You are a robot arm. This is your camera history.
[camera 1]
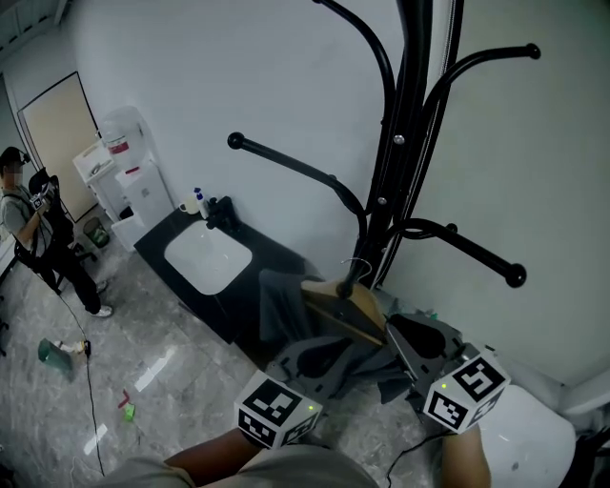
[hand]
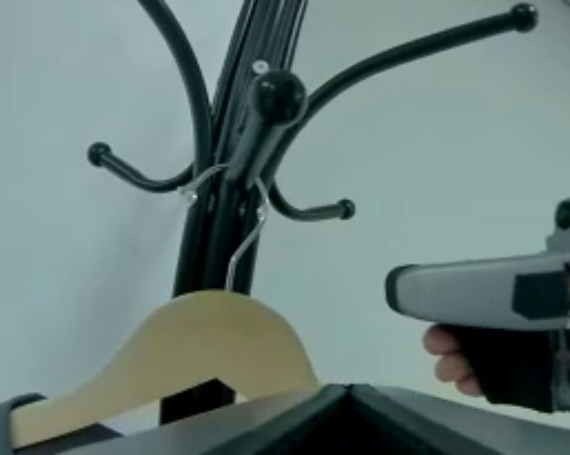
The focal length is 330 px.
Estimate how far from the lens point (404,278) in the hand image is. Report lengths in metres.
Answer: around 0.152 m
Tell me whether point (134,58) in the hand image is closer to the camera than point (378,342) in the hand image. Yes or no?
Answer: yes
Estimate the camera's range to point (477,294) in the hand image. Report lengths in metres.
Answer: around 0.129 m
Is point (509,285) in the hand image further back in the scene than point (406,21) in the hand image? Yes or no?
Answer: no
